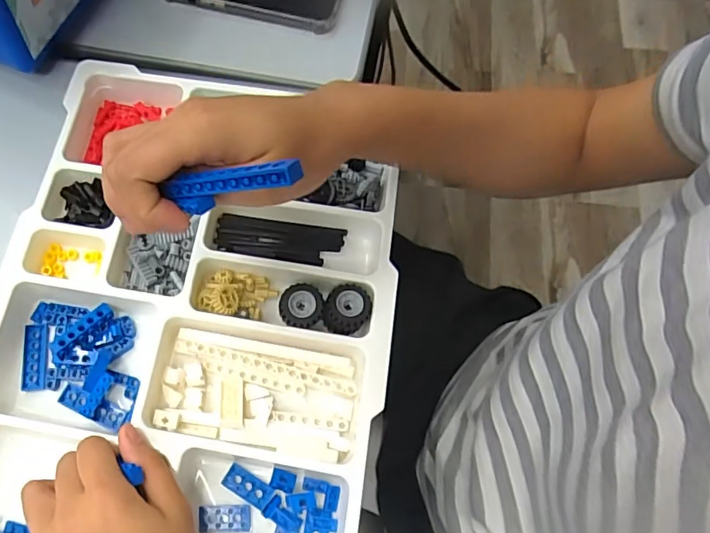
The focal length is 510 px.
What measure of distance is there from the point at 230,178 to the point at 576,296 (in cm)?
24.6

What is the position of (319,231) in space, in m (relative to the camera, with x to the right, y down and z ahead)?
(-0.030, -0.024, 0.384)

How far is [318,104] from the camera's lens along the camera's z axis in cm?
28.6

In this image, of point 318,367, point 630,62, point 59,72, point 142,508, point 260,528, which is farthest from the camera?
point 630,62

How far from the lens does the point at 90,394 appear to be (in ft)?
1.037

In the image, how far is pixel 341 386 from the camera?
0.338 m

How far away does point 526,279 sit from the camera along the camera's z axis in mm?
1141

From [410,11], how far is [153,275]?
4.237ft

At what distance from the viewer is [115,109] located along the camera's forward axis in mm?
408

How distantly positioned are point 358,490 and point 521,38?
1356 mm

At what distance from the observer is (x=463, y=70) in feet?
4.546

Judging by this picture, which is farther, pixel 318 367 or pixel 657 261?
pixel 318 367

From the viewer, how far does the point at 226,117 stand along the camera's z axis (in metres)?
0.246

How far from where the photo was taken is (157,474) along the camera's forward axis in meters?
0.271

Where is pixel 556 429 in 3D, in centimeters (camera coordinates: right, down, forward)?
(12.4, 10.7, 35.4)

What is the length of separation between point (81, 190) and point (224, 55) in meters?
0.229

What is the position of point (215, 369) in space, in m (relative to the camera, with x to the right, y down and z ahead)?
(-0.097, 0.071, 0.335)

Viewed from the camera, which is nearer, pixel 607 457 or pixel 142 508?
pixel 142 508

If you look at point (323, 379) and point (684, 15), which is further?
point (684, 15)

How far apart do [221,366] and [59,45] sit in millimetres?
332

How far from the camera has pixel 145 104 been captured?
0.415m

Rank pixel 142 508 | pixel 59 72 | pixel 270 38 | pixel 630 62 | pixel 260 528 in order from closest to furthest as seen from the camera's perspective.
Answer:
pixel 142 508 → pixel 260 528 → pixel 59 72 → pixel 270 38 → pixel 630 62

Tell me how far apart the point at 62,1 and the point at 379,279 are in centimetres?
34.0
